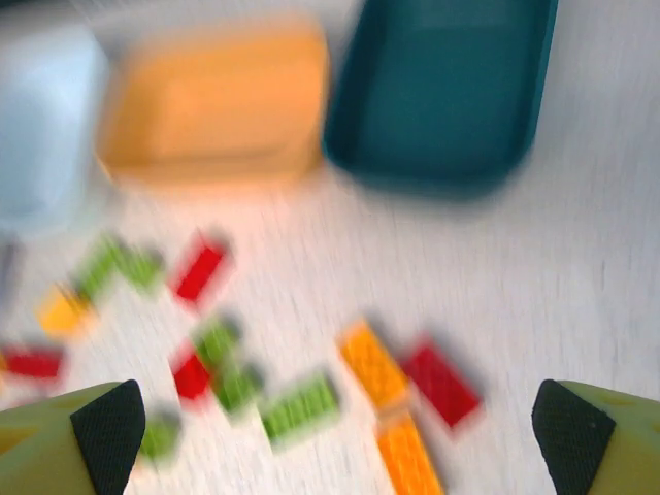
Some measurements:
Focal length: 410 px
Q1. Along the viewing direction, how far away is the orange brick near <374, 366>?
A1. It's 31.1 centimeters away.

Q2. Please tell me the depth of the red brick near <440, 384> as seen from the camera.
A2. Estimated at 29.3 centimeters.

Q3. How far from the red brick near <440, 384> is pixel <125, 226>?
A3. Estimated: 37.0 centimeters.

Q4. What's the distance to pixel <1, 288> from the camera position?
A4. About 47.6 centimeters from the camera.

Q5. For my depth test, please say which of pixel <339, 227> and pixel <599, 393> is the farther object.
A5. Looks like pixel <339, 227>.

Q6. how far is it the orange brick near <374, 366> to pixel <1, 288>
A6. 46.0 centimeters or so.

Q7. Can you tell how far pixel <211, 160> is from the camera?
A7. About 43.5 centimeters from the camera.

